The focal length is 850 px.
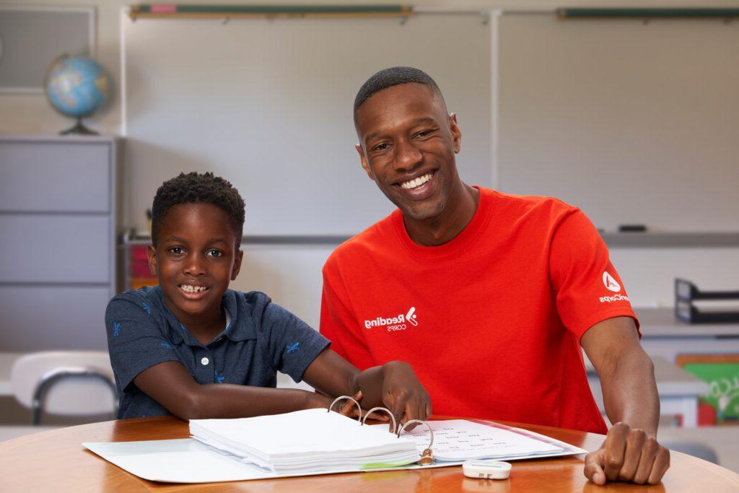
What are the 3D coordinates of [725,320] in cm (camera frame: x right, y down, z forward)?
(186, 38, 441)

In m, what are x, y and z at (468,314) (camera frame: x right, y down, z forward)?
(0.20, 0.14, 1.71)

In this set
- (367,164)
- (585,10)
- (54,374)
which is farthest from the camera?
(585,10)

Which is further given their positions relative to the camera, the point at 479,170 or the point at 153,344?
the point at 479,170

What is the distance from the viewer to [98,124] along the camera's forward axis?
5.12 m

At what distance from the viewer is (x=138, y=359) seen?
60.4 inches

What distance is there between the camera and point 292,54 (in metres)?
5.14

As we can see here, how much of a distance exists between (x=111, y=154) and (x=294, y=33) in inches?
51.5

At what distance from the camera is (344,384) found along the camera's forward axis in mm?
1654

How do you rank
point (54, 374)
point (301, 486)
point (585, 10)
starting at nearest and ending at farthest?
point (301, 486) → point (54, 374) → point (585, 10)

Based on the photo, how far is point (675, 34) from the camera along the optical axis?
17.0 feet

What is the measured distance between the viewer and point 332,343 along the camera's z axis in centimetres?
189

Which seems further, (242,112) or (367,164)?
(242,112)

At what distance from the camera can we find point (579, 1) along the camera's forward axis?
16.9ft

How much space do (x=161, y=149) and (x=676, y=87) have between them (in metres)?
3.18

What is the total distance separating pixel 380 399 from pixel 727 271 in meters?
4.38

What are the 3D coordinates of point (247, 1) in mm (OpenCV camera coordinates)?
(-731, -1470, 5082)

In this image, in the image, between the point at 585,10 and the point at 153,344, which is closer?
the point at 153,344

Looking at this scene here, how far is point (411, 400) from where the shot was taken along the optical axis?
1.31 m

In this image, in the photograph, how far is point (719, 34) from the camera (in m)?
5.18

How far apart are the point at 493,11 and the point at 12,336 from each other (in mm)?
3417

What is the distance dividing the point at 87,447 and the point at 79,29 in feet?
14.3

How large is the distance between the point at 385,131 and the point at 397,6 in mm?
3555
